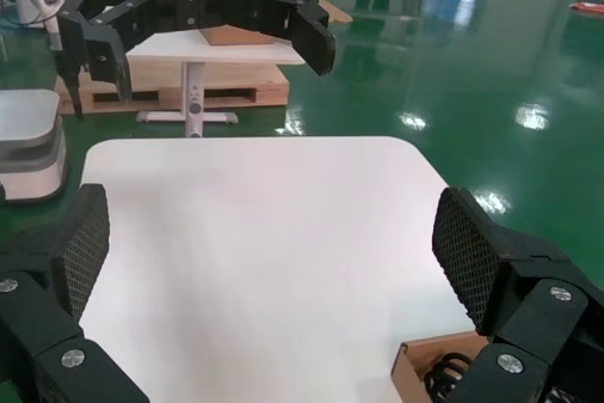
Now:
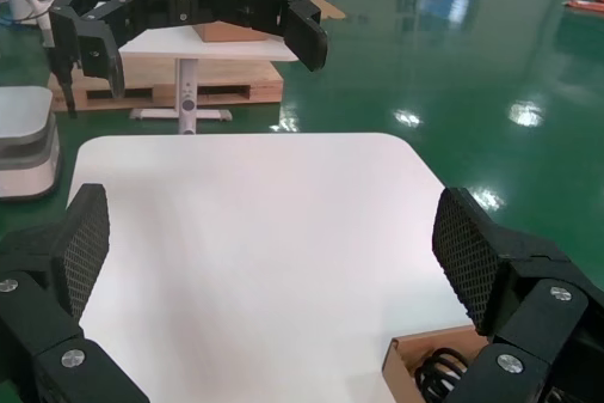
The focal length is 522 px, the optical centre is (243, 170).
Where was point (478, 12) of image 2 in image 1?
[484, 15]
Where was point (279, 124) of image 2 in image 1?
[285, 127]
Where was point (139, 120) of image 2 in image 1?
[145, 123]
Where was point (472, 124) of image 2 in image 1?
[478, 127]
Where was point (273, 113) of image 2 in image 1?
[279, 115]
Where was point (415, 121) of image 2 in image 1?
[421, 124]
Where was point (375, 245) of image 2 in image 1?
[383, 249]
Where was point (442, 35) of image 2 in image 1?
[447, 37]
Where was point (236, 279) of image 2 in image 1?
[244, 282]
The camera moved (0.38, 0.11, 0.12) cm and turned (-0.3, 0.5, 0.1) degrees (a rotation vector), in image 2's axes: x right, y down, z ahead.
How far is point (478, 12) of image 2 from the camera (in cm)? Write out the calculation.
In image 1: (484, 15)
Lens distortion: small
With the camera's turn undone = (484, 15) rotated by (0.3, -0.5, -0.1) degrees = (479, 12)
Shift in x = 479 − 478 = 1 px, too small to triangulate
Depth ≈ 374.5 cm
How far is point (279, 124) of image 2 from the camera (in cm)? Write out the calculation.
In image 1: (285, 127)
Lens distortion: small
With the camera's turn undone = (285, 127) rotated by (0.3, -0.5, -0.1) degrees = (280, 124)
Shift in x = 280 − 279 = 1 px, too small to triangulate
Depth ≈ 239.3 cm
